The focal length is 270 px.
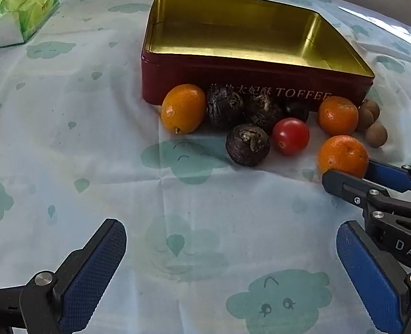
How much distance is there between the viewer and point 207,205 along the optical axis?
18.1cm

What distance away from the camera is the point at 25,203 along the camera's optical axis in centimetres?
16.1

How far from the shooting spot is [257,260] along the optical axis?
0.162 m

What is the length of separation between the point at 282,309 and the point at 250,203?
0.076 metres

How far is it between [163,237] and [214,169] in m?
0.064

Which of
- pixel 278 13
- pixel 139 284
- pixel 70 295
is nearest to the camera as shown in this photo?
pixel 70 295

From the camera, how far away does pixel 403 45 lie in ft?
1.547

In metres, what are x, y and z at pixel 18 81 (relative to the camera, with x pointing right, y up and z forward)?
(-0.210, 0.087, 0.235)

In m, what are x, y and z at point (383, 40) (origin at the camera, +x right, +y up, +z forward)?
(0.386, 0.272, 0.449)

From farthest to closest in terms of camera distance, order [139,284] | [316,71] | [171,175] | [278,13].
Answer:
[278,13] → [316,71] → [171,175] → [139,284]

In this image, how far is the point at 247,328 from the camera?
135 millimetres

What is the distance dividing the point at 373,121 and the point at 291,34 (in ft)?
0.665

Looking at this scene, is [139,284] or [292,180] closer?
[139,284]

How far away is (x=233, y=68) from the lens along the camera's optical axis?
21.3 cm

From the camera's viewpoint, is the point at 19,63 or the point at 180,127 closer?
the point at 180,127

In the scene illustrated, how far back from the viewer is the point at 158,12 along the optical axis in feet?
1.025

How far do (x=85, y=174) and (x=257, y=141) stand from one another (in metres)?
0.129

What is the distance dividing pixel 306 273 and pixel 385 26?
0.716m

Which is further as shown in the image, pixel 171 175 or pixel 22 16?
pixel 22 16

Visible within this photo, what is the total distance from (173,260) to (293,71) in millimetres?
182

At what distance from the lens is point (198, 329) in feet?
0.435

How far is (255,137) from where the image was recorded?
7.74 inches

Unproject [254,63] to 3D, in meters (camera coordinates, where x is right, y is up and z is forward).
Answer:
(0.040, 0.086, 0.210)
